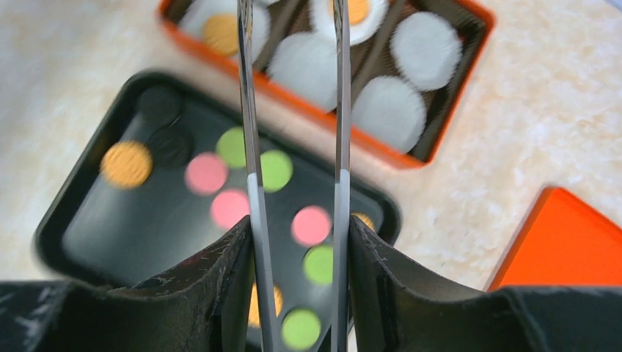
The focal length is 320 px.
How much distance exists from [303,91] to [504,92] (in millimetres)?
274

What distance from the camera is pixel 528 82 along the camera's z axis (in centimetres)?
42.9

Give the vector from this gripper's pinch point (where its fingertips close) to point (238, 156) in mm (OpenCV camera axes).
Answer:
(-79, -45, 211)

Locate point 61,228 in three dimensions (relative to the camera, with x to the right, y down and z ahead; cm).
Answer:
(-26.7, 5.4, 33.5)

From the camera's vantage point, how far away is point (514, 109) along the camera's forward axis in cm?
42.4

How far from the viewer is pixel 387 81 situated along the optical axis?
1.248ft

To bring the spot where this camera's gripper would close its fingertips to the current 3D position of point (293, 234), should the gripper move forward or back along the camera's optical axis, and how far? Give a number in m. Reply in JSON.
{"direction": "forward", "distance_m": 0.223}

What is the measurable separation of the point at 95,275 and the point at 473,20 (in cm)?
51.6

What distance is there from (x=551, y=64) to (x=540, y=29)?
5.1 centimetres

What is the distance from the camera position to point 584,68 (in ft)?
1.451

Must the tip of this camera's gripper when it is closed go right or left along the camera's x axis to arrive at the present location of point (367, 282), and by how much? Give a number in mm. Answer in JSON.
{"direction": "right", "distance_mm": 21}

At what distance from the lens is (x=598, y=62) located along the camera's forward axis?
1.463ft

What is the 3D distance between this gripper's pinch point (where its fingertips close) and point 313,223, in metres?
0.225

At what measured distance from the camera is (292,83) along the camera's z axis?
370mm

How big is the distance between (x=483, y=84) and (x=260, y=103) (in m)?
0.295

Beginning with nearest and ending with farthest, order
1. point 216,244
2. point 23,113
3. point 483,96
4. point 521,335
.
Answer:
point 521,335, point 216,244, point 23,113, point 483,96

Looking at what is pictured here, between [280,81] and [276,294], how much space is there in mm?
245

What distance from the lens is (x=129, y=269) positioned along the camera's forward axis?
347mm

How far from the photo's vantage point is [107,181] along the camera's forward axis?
0.346 metres

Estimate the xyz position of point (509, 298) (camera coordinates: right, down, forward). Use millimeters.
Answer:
(21, 13, 34)

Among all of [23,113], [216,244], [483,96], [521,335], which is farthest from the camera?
[483,96]

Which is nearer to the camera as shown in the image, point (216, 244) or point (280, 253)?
point (216, 244)

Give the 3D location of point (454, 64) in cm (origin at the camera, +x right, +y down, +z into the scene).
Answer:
(17.4, -13.8, 38.4)

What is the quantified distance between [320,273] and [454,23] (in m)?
0.346

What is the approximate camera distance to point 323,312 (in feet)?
1.235

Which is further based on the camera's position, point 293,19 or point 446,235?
point 446,235

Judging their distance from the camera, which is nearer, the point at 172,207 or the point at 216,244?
the point at 216,244
